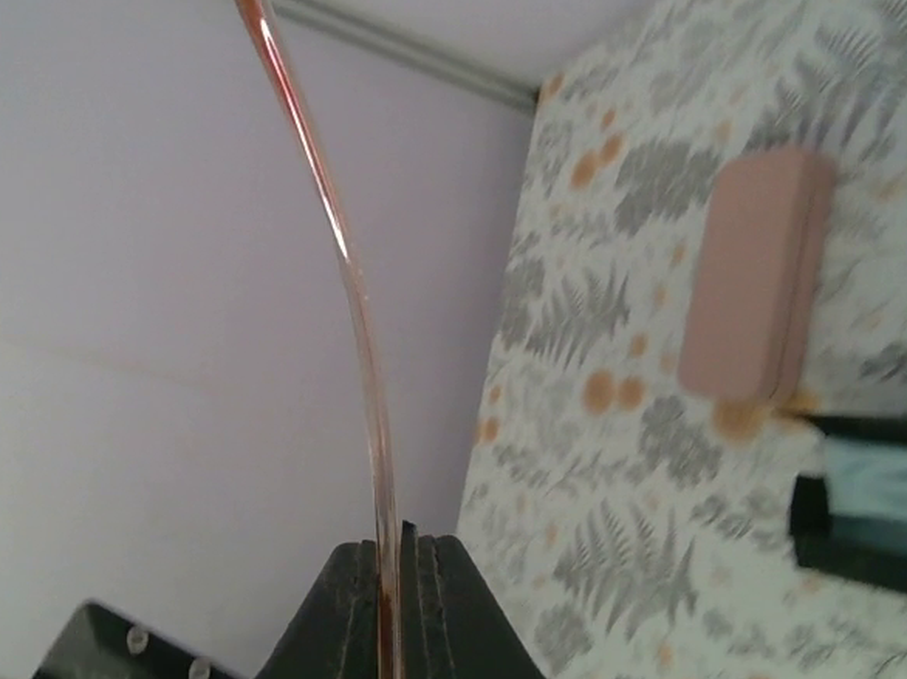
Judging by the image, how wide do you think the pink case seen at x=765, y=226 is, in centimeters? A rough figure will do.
7 cm
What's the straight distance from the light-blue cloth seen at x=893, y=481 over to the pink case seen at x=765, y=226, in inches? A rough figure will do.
6 in
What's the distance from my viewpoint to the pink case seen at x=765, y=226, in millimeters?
410 mm
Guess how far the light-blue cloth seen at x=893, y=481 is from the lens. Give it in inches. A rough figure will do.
13 in
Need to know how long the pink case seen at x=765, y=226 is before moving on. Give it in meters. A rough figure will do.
0.16 m
